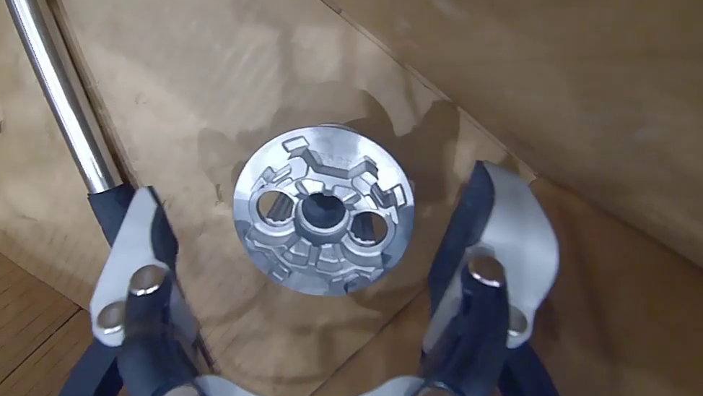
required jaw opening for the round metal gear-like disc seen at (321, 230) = 5.7 cm.
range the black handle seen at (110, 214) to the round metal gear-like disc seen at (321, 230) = 11.7 cm.
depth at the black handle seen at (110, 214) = 16.8 cm.
